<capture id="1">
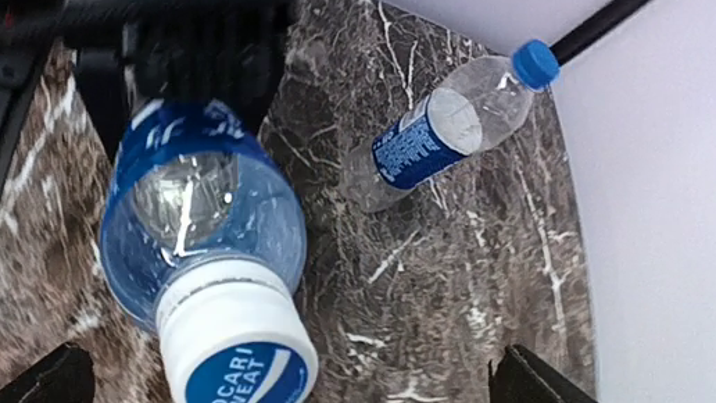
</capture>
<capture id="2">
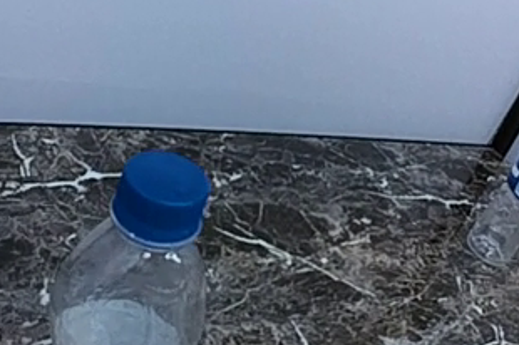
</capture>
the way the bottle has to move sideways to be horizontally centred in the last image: right.
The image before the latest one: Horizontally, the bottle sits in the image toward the right.
